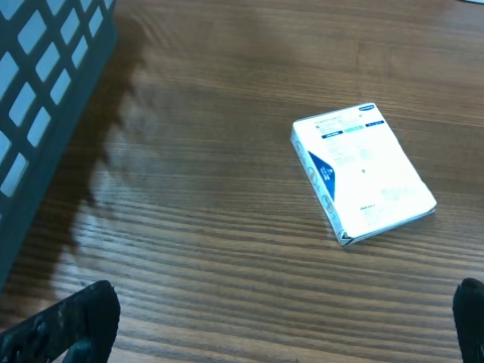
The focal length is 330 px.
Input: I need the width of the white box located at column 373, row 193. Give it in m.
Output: I'd estimate 0.080 meters.
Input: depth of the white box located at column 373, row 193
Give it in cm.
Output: That's 24.9 centimeters.
